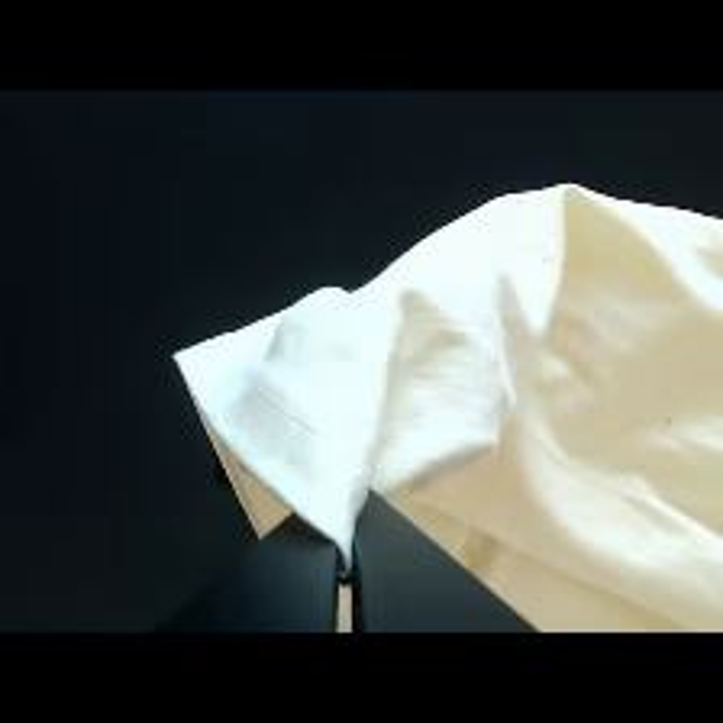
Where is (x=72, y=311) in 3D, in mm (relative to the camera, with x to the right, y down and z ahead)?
(-102, -24, 298)

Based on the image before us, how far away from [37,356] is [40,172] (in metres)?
0.070

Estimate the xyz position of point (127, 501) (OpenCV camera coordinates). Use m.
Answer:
(-0.081, 0.050, 0.301)

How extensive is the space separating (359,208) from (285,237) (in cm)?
3.0

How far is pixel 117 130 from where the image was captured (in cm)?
29.2

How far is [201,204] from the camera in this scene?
29.3 centimetres

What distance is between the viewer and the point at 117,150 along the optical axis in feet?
0.960

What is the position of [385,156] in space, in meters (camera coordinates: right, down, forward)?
(0.018, -0.082, 0.292)

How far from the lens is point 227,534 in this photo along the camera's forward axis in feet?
0.977

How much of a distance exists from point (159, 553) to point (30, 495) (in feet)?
0.182

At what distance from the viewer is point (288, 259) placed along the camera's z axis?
295 mm

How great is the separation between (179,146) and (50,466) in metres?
0.133

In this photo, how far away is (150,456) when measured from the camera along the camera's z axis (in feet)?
0.984

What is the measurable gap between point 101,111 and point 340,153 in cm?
9.1

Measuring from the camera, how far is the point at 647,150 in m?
0.291

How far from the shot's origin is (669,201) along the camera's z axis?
292 millimetres

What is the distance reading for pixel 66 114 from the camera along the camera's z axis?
0.292 meters

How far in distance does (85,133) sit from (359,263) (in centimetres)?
11.4
